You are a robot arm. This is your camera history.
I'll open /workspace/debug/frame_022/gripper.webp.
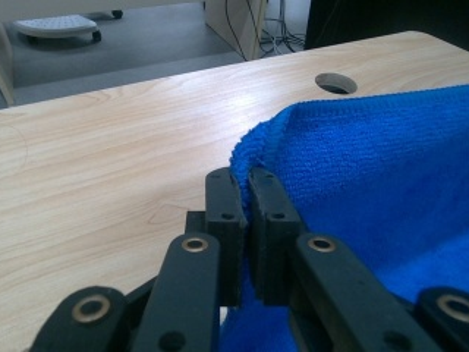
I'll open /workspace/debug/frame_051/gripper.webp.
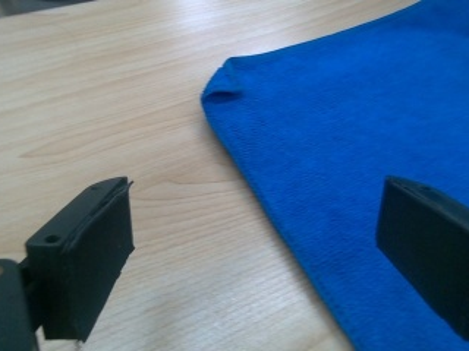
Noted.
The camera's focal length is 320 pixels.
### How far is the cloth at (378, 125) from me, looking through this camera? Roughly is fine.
0.21 m

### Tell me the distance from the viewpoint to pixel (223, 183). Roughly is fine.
0.18 m

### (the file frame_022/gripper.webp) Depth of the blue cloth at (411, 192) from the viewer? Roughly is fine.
0.16 m

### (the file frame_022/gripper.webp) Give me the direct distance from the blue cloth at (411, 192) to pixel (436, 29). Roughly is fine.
1.24 m

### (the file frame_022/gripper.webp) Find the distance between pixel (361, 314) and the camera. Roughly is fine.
0.05 m

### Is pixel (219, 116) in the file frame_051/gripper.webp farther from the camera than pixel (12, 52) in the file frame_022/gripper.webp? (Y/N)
N

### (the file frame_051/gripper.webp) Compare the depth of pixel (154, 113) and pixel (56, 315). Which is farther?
pixel (154, 113)

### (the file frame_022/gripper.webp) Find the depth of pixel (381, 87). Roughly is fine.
0.39 m

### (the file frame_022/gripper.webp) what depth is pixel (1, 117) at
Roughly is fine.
0.28 m

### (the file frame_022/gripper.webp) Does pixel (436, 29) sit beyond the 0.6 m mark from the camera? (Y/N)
Y

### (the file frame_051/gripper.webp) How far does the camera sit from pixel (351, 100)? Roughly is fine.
0.22 m

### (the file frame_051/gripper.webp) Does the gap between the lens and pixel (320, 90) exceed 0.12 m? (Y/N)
Y

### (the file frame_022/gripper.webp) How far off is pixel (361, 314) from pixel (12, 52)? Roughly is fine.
1.95 m

